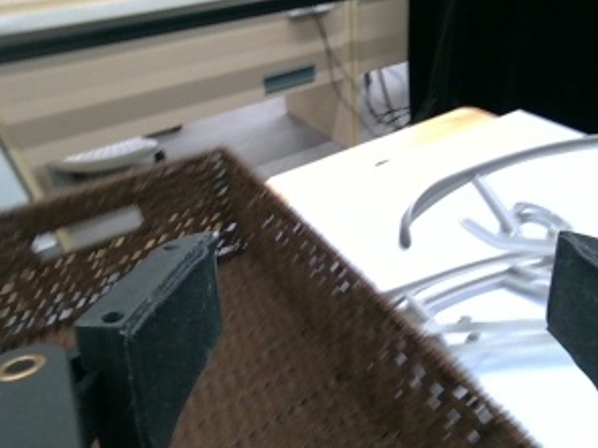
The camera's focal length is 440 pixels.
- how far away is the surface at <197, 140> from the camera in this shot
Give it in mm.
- 2138 millimeters
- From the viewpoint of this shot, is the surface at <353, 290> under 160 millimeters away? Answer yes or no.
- No
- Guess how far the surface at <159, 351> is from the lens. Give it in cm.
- 7.6 centimeters
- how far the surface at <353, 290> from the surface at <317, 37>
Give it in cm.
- 150.3 centimeters
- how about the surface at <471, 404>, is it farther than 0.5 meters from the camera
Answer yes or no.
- No
